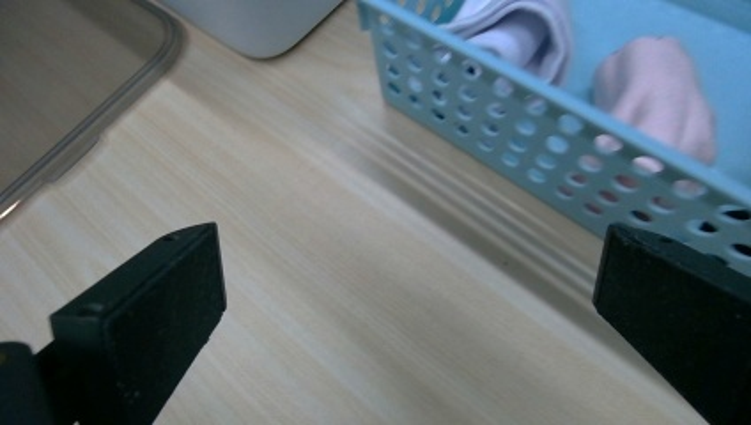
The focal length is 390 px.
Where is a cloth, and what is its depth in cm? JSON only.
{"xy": [647, 91], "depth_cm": 16.7}
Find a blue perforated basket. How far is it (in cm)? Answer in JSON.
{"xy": [525, 124], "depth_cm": 16.6}
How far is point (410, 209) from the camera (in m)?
0.21
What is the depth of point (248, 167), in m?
0.23
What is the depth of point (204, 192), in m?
0.23
